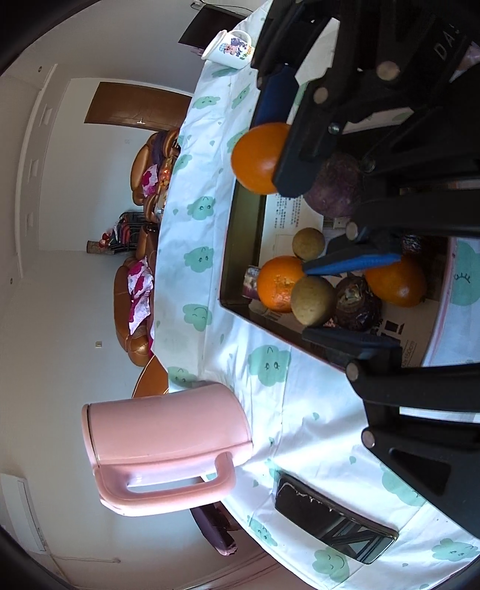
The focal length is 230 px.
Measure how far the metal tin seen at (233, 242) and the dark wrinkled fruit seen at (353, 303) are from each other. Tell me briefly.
About 0.143 meters apart.
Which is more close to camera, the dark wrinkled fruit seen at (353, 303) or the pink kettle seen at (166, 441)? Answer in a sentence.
Pretty sure it's the dark wrinkled fruit.
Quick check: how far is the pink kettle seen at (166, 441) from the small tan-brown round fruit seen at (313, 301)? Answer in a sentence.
I get 0.234 meters.
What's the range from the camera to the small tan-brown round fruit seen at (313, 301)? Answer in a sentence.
That's 0.109 meters.
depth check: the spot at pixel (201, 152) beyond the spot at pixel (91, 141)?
No
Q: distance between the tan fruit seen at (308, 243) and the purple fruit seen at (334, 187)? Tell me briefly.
approx 0.053 meters
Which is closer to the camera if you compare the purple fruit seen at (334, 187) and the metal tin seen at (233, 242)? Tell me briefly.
the purple fruit
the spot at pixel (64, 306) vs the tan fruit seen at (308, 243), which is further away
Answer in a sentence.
My answer is the spot at pixel (64, 306).
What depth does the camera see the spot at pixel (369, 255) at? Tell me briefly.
Roughly 0.071 meters from the viewpoint.
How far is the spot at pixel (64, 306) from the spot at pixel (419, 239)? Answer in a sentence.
The distance is about 3.739 meters.
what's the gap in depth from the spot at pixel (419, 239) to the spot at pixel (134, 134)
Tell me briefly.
2.737 meters.
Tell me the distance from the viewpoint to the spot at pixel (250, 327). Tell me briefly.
Around 0.257 meters.
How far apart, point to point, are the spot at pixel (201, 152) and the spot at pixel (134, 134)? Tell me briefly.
4.207 meters
